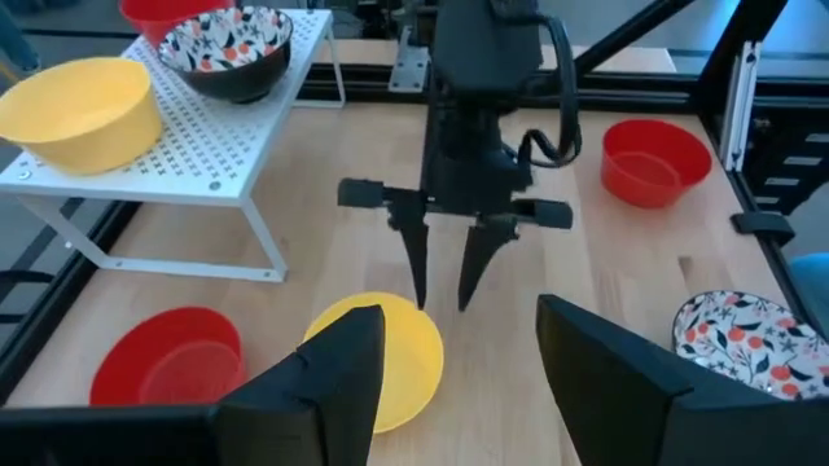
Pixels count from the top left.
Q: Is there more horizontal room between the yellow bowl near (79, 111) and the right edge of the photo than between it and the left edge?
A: yes
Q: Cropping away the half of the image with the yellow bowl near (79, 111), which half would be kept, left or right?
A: right
